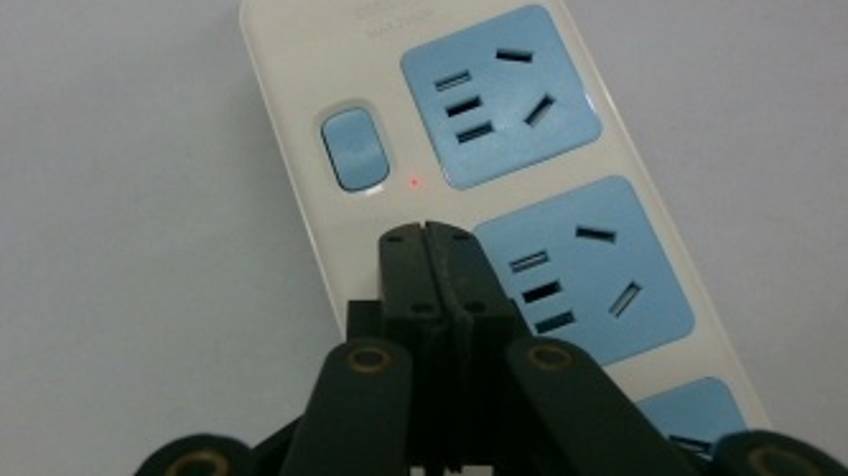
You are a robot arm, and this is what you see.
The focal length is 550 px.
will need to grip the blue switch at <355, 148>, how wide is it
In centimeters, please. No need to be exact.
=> About 1cm
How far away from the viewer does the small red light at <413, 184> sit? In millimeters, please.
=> About 117mm
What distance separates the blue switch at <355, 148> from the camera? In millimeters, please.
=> About 121mm
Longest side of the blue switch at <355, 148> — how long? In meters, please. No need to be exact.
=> About 0.02m
